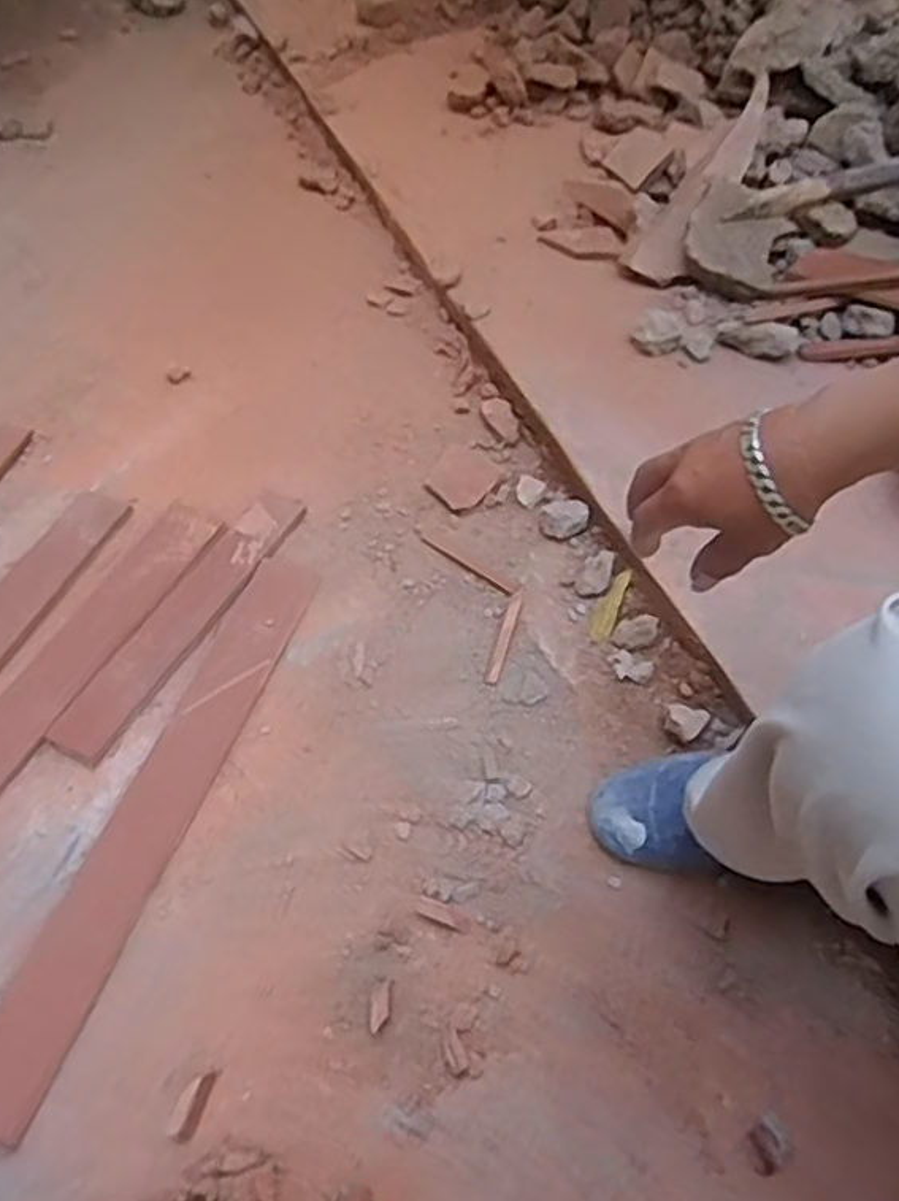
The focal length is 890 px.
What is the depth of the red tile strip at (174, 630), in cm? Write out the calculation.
Opposite edges: (286, 498), (66, 755)
True size ≈ 31.5 cm
Size in the image = √((286 − 66)² + (755 − 498)²) = 338 px
Distance = focal length × true size / size in the image = 890 × 31.5 / 338 = 82.9 cm
